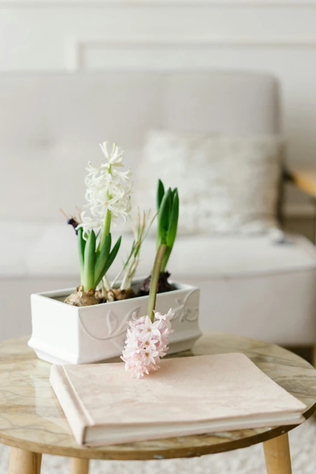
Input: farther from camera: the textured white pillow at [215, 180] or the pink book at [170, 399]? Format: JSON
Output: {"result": "textured white pillow"}
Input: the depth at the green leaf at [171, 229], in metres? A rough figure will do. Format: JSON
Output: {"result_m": 1.44}
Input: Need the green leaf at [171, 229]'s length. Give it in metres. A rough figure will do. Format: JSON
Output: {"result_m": 0.13}
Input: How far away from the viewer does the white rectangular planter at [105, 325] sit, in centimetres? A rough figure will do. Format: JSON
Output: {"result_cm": 135}
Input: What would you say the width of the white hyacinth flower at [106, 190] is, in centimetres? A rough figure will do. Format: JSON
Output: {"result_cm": 6}
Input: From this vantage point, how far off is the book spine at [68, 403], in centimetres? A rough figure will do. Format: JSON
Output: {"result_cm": 118}
